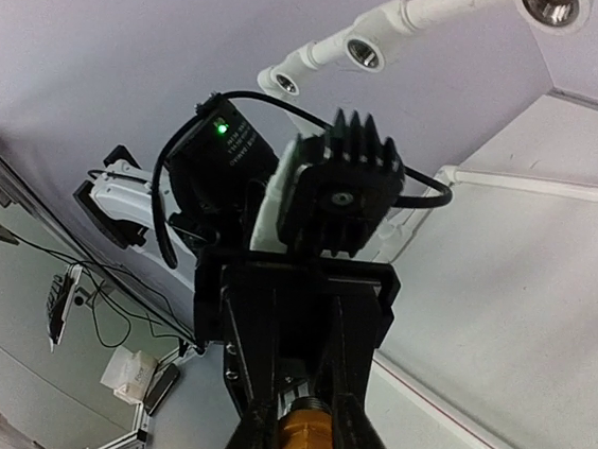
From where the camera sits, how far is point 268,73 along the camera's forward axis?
40.3cm

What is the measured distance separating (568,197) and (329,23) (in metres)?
0.50

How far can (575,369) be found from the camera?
12.18 inches

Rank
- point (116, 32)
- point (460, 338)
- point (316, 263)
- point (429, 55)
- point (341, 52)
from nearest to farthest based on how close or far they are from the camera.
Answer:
1. point (316, 263)
2. point (341, 52)
3. point (460, 338)
4. point (116, 32)
5. point (429, 55)

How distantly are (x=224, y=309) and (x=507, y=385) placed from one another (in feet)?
1.25

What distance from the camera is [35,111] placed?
56.8cm

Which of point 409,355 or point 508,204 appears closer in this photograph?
point 409,355

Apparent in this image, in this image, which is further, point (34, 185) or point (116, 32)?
point (34, 185)

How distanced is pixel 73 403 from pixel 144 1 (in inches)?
68.49

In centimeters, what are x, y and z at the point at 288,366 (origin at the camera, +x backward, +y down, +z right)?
(-18.3, 7.5, -0.5)

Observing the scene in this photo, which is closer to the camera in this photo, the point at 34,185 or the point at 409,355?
the point at 409,355

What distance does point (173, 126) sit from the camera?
0.63 m

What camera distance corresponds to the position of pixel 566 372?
31.6 centimetres

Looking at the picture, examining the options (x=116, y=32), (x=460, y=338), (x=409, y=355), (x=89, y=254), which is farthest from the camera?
(x=89, y=254)

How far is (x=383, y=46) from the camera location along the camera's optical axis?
23.7cm

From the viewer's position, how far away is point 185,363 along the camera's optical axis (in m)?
0.88

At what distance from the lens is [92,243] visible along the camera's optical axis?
713mm

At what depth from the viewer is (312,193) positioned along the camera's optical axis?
121mm

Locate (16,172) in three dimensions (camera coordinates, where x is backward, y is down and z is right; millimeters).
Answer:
(-612, -111, -600)

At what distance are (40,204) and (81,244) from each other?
127 millimetres

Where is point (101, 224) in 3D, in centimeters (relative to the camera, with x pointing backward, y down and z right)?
(-42.1, 0.0, -25.3)

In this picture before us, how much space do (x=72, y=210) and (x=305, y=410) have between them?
734 millimetres

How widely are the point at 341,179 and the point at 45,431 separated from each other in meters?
2.12
